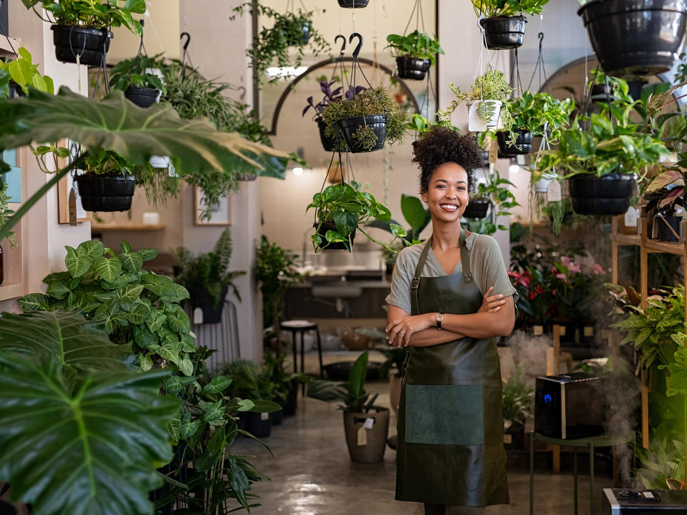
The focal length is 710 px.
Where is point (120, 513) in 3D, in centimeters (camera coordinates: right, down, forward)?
(-37, 43, 121)

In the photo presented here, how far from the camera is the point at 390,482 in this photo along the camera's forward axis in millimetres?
4526

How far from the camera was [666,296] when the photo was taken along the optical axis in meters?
3.88

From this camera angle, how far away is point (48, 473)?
1.20 metres

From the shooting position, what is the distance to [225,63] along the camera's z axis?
5801 mm

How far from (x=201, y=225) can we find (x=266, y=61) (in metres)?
1.42

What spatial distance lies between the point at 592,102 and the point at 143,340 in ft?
12.1

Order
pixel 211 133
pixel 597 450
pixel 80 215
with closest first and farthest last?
pixel 211 133 → pixel 80 215 → pixel 597 450

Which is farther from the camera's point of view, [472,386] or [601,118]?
[472,386]

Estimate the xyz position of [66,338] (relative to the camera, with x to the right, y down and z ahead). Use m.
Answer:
(-0.74, 0.22, 1.92)

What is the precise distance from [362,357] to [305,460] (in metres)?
0.84

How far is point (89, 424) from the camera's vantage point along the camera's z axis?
4.26 ft

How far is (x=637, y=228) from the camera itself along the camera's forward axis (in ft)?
12.8

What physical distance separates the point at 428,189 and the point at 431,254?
0.26 metres

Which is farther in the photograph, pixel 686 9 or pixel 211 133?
pixel 686 9

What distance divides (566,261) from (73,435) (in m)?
4.19

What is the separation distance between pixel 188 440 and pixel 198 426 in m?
0.12

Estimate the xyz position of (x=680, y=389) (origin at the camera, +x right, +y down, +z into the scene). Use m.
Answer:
(1.20, 0.47, 2.54)

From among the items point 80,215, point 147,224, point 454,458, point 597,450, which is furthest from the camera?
point 147,224

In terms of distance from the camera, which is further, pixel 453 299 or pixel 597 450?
pixel 597 450

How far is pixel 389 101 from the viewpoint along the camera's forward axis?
3091 millimetres

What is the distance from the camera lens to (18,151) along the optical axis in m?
3.04

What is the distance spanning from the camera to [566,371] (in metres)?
4.85
